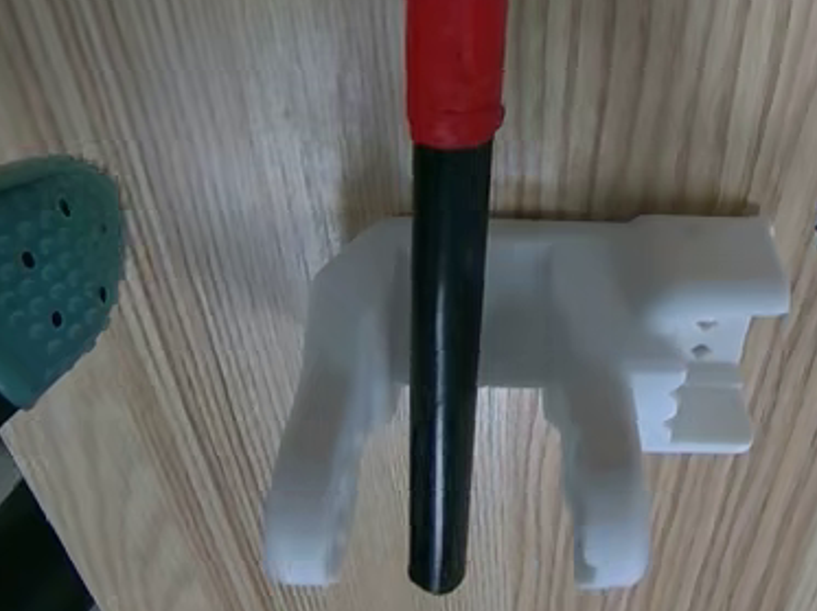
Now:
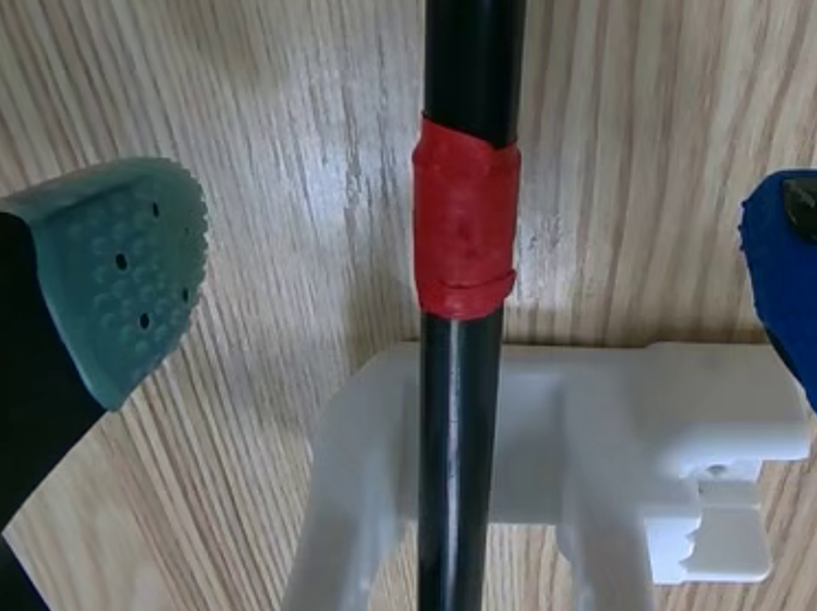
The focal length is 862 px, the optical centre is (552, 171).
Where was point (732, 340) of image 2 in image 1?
[713, 213]
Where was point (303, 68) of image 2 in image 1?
out of view
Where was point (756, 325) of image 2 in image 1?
[736, 198]
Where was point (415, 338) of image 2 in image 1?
[405, 208]
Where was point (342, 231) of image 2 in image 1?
[334, 98]
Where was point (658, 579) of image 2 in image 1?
[645, 439]
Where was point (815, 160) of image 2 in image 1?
[793, 26]
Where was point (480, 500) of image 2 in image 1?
[469, 354]
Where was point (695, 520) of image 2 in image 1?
[679, 376]
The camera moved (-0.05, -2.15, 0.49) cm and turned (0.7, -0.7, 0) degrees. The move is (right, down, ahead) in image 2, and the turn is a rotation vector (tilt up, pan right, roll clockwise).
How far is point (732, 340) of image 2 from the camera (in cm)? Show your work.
In image 1: (713, 213)
Lens distortion: small
Corrected for the turn = (713, 213) rotated by (-0.7, 0.7, 0) degrees = (724, 224)
Shift in y = 224 − 340 = -116 px
Pixels from centre = 224 − 171 = 53 px
Depth = (focal length × move down − pixels from centre × move ahead) / shift = (862 × (-2.15) − 53 × 0.49) / (-116) = (-1853.3 − 25.97) / (-116) = -1879.27 / (-116) = 16.2 cm
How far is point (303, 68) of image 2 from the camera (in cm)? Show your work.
In image 1: out of view, so can't triangulate
Depth ≈ 13.0 cm
